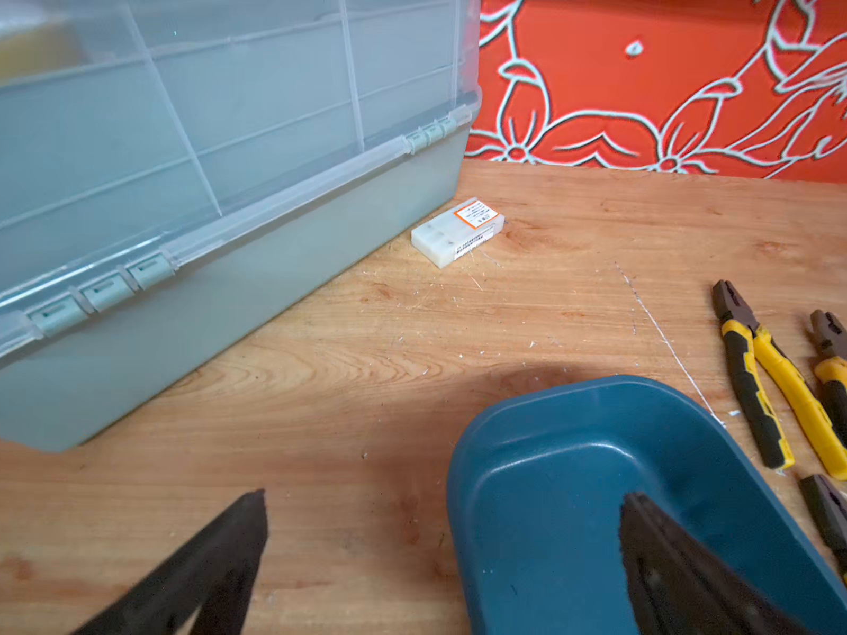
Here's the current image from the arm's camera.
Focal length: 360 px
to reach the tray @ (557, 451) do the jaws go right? yes
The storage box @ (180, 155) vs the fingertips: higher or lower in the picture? In the picture, the storage box @ (180, 155) appears higher than the fingertips.
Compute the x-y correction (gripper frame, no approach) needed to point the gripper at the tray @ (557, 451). It's 3.4 inches right and 4.3 inches down.
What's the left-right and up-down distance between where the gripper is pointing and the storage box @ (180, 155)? 4.7 inches left and 2.9 inches up.
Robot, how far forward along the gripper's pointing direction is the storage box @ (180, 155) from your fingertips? Estimated 4.6 inches.
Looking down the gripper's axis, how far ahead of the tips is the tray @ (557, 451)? 4.7 inches in the pointing direction.
